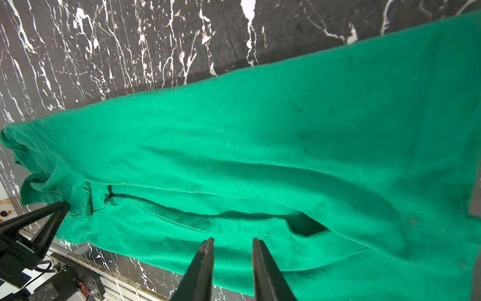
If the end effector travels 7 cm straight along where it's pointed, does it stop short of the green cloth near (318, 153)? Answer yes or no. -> no
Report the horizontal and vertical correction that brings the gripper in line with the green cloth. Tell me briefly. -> Adjust 6 cm right and 3 cm up.
